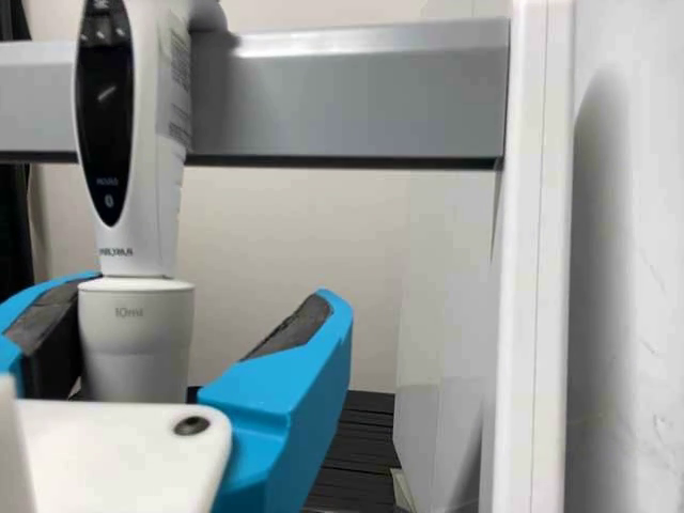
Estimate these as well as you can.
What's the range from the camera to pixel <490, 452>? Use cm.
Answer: 14.7 cm
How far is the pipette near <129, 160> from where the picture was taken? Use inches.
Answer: 4.9 in
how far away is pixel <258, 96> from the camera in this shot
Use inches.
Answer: 6.9 in
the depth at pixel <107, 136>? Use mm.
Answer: 126 mm
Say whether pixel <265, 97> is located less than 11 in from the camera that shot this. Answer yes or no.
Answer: yes
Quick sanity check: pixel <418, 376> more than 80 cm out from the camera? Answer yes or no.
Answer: no
